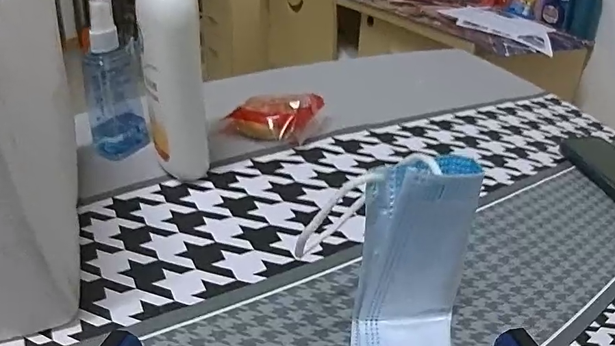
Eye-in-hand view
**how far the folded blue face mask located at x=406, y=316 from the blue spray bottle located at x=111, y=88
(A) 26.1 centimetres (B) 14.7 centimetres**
(A) 26.1 centimetres

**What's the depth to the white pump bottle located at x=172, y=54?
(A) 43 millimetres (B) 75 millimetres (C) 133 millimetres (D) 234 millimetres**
(D) 234 millimetres

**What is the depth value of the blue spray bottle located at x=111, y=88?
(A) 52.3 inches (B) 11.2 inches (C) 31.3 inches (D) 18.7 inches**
(B) 11.2 inches

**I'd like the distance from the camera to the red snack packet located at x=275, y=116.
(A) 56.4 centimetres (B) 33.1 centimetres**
(B) 33.1 centimetres

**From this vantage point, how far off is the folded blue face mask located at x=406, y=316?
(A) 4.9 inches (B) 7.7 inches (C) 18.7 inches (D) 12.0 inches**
(B) 7.7 inches

